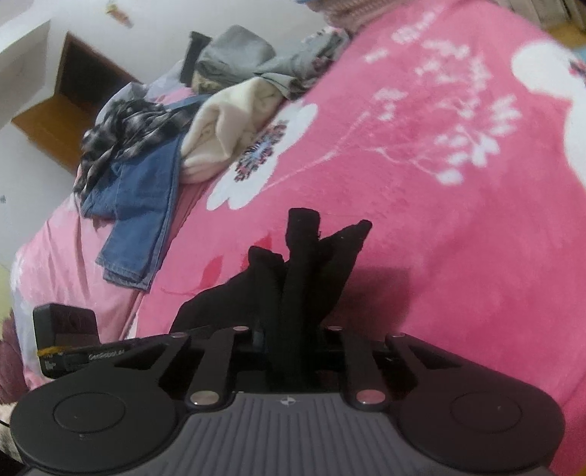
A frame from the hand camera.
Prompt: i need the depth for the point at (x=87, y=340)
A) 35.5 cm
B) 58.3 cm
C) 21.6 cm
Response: C)

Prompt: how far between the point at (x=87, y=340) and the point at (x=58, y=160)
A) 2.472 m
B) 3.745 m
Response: A)

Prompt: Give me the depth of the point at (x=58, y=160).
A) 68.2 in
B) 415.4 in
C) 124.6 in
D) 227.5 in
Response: A)

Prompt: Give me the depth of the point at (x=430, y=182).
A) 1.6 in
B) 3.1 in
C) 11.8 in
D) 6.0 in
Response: D)

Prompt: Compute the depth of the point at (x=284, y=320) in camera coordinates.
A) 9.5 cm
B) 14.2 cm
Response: A)

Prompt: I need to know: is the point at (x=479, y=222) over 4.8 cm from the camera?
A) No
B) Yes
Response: B)

